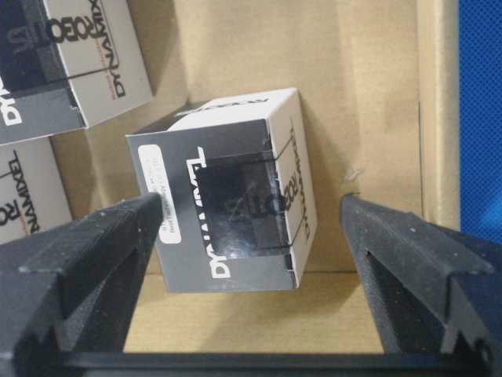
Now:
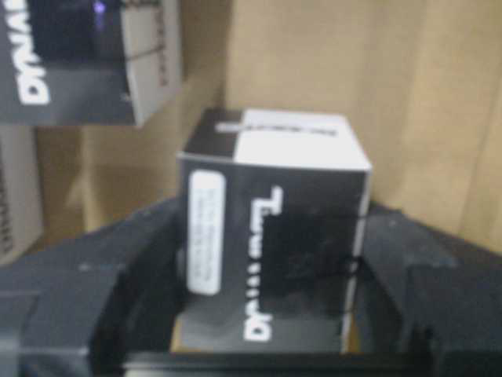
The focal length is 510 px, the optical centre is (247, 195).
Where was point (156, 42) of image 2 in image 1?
[105, 63]
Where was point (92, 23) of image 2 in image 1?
[37, 57]
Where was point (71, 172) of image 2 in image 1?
[88, 184]
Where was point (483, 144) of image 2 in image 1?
[419, 96]
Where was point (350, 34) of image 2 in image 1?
[274, 24]
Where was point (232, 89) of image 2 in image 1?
[192, 91]
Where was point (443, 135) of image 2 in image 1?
[380, 96]
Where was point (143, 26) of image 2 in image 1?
[84, 52]
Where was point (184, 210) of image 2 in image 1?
moved
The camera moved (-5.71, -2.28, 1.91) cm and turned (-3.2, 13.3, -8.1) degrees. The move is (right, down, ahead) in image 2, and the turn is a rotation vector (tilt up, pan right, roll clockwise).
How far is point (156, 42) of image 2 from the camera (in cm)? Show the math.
Match in image 1: (105, 63)
Lens distortion: small
With the camera's turn undone = (105, 63) rotated by (3.2, -13.3, 8.1) degrees = (-12, -12)
Shift in x = -12 - 156 = -168 px
Pixels from centre = -12 - 247 = -259 px
Depth = (focal length * move right - pixels from centre * move ahead) / shift = (510 * (-5.71) - (-259) * 1.91) / (-168) = (-2912.1 - (-494.69)) / (-168) = -2417.41 / (-168) = 14.4 cm
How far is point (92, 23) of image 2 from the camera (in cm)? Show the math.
Match in image 1: (37, 57)
Lens distortion: small
With the camera's turn undone = (37, 57) rotated by (3.2, -13.3, 8.1) degrees = (-96, -37)
Shift in x = -96 - 92 = -188 px
Pixels from centre = -96 - 247 = -343 px
Depth = (focal length * move right - pixels from centre * move ahead) / shift = (510 * (-5.71) - (-343) * 1.91) / (-188) = (-2912.1 - (-655.13)) / (-188) = -2256.97 / (-188) = 12.0 cm
